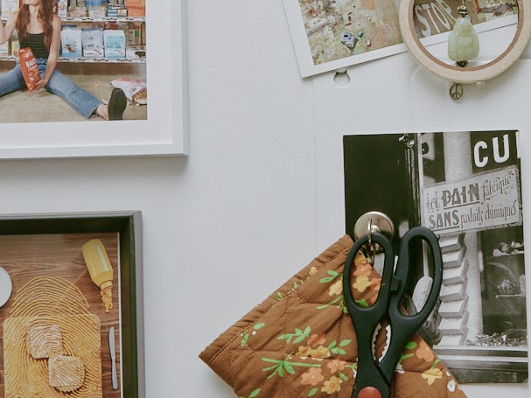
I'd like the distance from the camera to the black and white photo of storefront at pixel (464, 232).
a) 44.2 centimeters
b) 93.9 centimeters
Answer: b
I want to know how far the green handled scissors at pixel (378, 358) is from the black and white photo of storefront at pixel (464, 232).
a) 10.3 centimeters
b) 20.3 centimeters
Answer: a
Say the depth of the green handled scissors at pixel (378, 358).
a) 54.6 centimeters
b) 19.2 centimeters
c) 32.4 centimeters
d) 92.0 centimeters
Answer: d
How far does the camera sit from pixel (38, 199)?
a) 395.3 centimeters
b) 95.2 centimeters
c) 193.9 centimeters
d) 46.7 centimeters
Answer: b
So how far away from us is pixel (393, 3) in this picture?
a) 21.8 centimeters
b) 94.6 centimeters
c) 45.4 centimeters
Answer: b
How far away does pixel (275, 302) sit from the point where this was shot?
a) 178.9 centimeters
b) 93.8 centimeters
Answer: b
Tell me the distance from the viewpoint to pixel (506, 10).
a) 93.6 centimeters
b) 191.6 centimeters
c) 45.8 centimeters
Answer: a
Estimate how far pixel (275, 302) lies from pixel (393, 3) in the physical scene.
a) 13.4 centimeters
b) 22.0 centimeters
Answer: b
